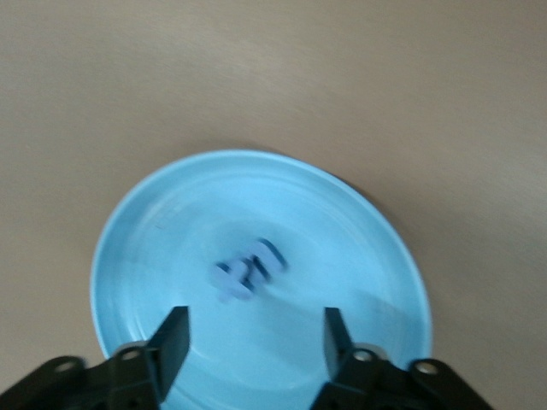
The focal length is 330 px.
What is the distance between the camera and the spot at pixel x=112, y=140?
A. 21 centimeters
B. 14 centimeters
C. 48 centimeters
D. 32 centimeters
A.

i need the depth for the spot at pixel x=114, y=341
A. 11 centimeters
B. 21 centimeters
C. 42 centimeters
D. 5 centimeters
B.

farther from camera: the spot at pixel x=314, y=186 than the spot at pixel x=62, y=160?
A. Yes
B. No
B.

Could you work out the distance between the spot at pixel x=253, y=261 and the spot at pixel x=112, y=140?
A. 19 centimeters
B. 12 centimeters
B.

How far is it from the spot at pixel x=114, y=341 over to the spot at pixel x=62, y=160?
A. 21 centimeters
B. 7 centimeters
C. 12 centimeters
C.

